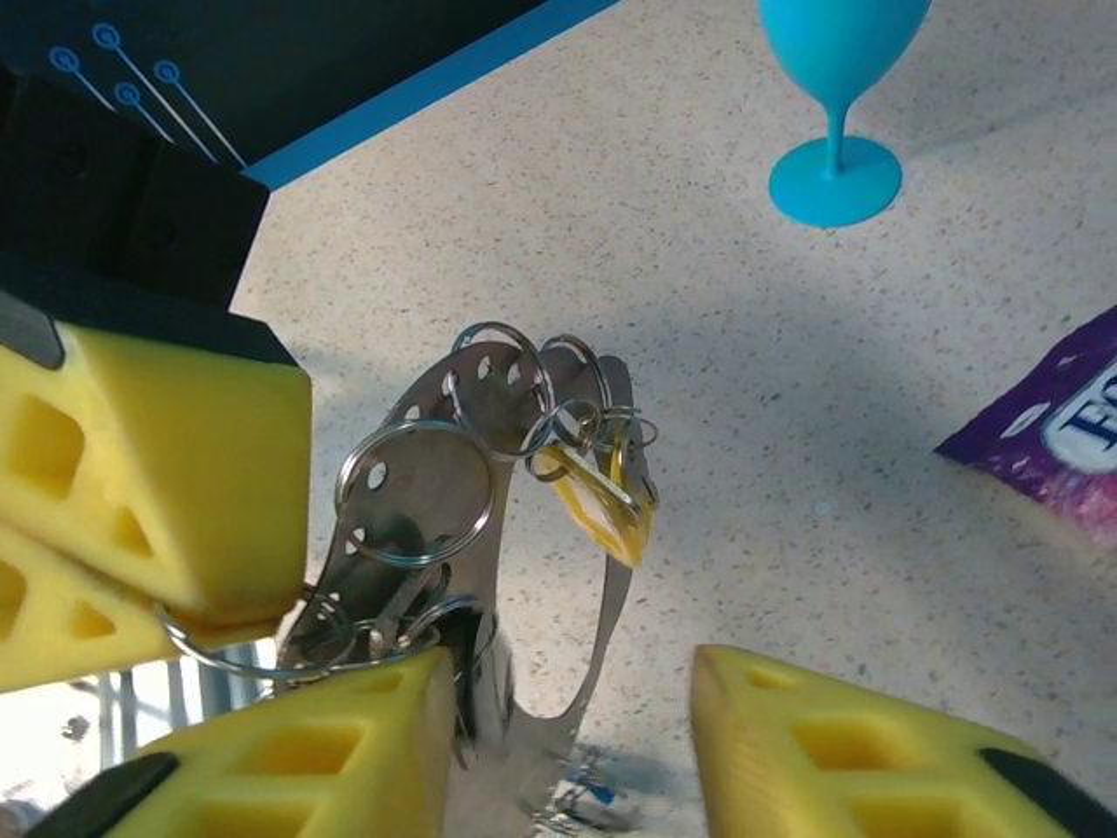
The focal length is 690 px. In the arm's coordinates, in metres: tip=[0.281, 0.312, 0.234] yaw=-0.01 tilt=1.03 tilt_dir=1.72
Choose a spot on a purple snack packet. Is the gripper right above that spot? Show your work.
Purple snack packet: at (1048, 439)
Where the gripper would land: (706, 786)
Error right in the image ≈ 0.158 m
Error up in the image ≈ 0.124 m
Image right, in the arm's axes = (cos(yaw), sin(yaw)) = (cos(-0.01), sin(-0.01)) = (1.000, -0.010)
Image up, in the arm's axes = (-sin(yaw), cos(yaw)) = (0.010, 1.000)
Move = error right * image right + error up * image up = 0.158 * (1.000, -0.010) + 0.124 * (0.010, 1.000) = (0.159, 0.122) m
Goal = tip + move = (0.281, 0.312) + (0.159, 0.122) = (0.440, 0.434) m
Distance to move = sqrt(0.159^2 + 0.122^2) = 0.200 m
Lined up (within 0.02 m)? 0.200 >= 0.02, so no
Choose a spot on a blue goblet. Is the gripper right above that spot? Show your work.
Blue goblet: at (840, 70)
Where the gripper would land: (706, 786)
Error right in the image ≈ 0.103 m
Error up in the image ≈ 0.286 m
Image right, in the arm's axes = (cos(yaw), sin(yaw)) = (cos(-0.01), sin(-0.01)) = (1.000, -0.010)
Image up, in the arm's axes = (-sin(yaw), cos(yaw)) = (0.010, 1.000)
Move = error right * image right + error up * image up = 0.103 * (1.000, -0.010) + 0.286 * (0.010, 1.000) = (0.106, 0.285) m
Goal = tip + move = (0.281, 0.312) + (0.106, 0.285) = (0.387, 0.597) m
Distance to move = sqrt(0.106^2 + 0.285^2) = 0.304 m
Lined up (within 0.02 m)? 0.304 >= 0.02, so no
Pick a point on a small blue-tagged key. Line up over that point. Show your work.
Small blue-tagged key: at (589, 800)
Where the gripper would land: (706, 786)
Error right in the image ≈ -0.049 m
Error up in the image ≈ -0.004 m
Image right, in the arm's axes = (cos(yaw), sin(yaw)) = (cos(-0.01), sin(-0.01)) = (1.000, -0.010)
Image up, in the arm's axes = (-sin(yaw), cos(yaw)) = (0.010, 1.000)
Move = error right * image right + error up * image up = -0.049 * (1.000, -0.010) + (-0.004) * (0.010, 1.000) = (-0.049, -0.004) m
Goal = tip + move = (0.281, 0.312) + (-0.049, -0.004) = (0.232, 0.308) m
Distance to move = sqrt((-0.049)^2 + (-0.004)^2) = 0.049 m
Already lined up (within 0.02 m)? 0.049 >= 0.02, so no
